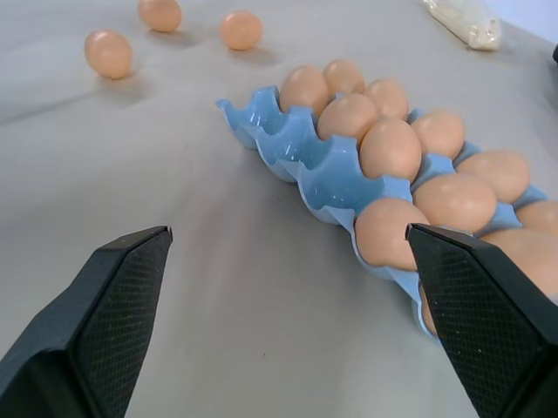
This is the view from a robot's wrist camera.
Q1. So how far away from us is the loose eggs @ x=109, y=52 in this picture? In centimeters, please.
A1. Approx. 29.1 centimeters.

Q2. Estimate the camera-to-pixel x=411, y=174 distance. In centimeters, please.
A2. Approx. 22.6 centimeters.

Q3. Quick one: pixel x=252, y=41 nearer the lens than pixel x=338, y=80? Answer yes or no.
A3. No.

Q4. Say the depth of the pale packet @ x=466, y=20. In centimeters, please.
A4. Approx. 52.3 centimeters.

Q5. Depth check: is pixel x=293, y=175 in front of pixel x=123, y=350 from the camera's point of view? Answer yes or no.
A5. No.

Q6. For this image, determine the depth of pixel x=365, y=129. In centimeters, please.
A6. Approx. 24.4 centimeters.

